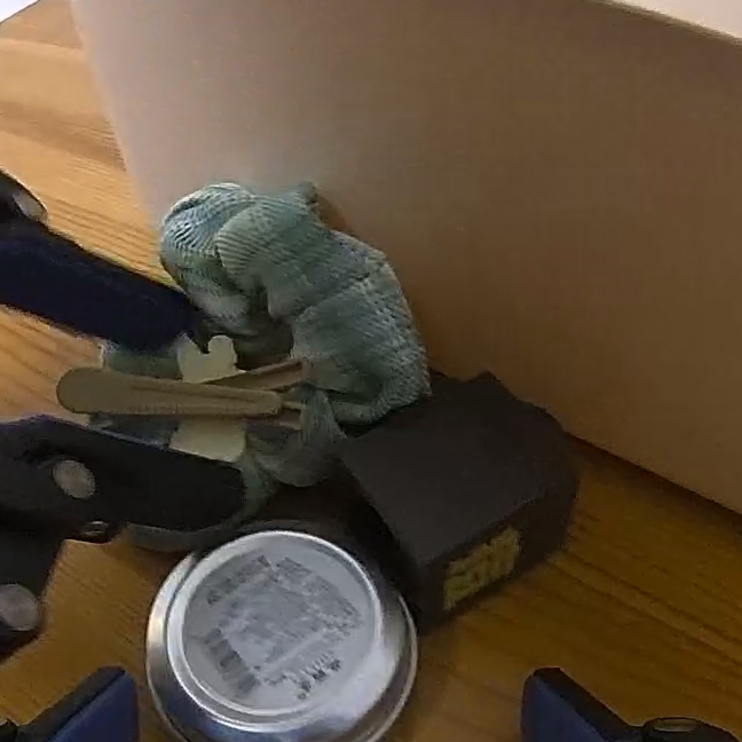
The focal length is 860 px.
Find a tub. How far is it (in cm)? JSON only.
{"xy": [695, 230], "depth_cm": 12.8}
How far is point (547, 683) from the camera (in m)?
0.13
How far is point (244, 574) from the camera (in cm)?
17.0
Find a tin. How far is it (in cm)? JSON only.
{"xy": [282, 653], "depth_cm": 15.9}
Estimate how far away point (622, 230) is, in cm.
13.8
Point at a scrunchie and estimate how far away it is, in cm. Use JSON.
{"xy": [316, 290], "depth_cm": 16.7}
